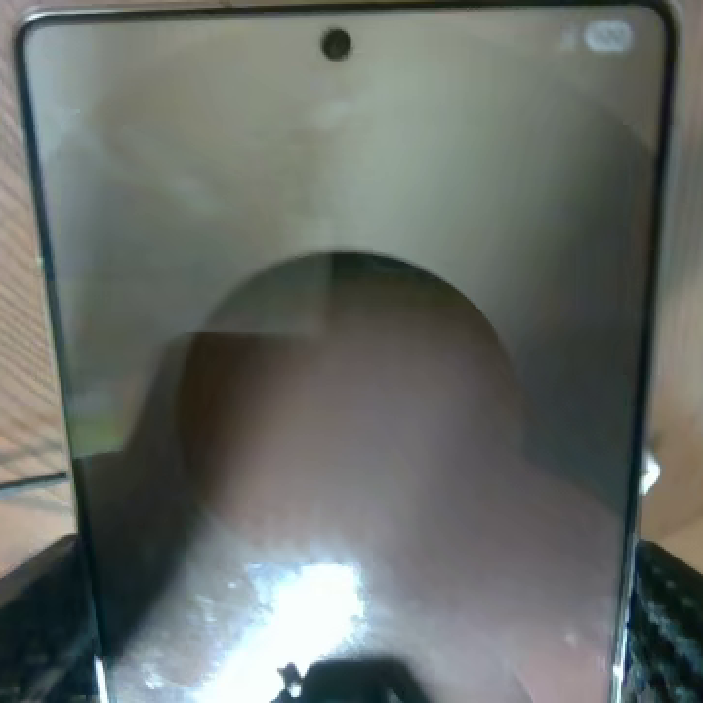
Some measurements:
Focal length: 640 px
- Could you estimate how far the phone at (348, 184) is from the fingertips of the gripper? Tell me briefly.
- 5.8cm away.
